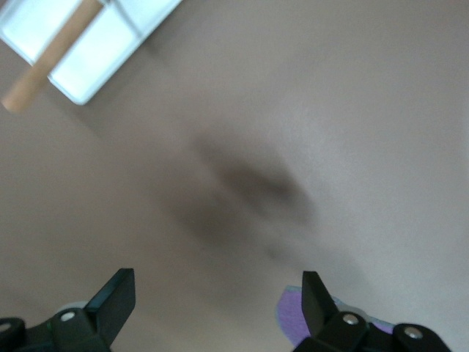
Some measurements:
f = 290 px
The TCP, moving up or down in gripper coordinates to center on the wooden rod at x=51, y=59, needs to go 5.9 in up.
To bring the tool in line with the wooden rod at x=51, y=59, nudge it left.
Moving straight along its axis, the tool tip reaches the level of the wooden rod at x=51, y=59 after 2.6 in.
